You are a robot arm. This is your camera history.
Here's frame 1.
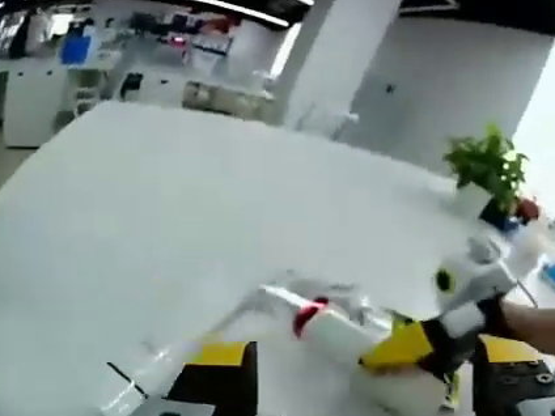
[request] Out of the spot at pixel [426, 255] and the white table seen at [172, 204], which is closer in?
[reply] the white table seen at [172, 204]
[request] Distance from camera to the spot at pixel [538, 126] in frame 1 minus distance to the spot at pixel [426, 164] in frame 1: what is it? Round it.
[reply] -99 centimetres
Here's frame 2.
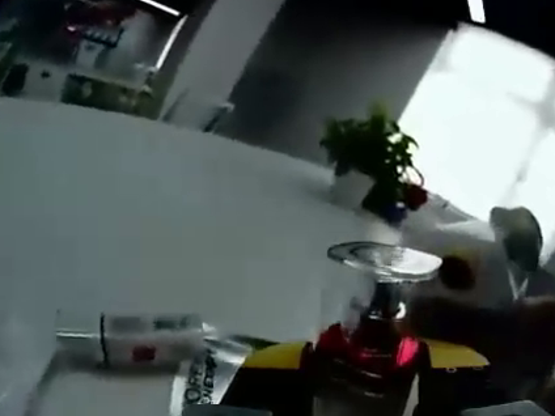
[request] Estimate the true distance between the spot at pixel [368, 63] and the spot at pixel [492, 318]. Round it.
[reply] 270 centimetres
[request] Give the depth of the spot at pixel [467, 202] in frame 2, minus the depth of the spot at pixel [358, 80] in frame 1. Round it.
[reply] -83 centimetres
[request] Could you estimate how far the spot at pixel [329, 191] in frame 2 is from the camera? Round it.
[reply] 102 centimetres
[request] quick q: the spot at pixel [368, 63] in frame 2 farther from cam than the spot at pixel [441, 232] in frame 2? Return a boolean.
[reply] true
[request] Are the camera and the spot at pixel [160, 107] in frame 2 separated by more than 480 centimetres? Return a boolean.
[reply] false
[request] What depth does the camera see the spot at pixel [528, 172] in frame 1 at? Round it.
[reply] 150 centimetres
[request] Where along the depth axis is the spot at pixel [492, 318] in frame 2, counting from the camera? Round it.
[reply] 12 centimetres
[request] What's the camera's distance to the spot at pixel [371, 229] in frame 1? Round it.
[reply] 51 centimetres
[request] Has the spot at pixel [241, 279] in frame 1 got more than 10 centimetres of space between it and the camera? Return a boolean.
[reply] true
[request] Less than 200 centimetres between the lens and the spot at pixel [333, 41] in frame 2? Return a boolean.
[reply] false
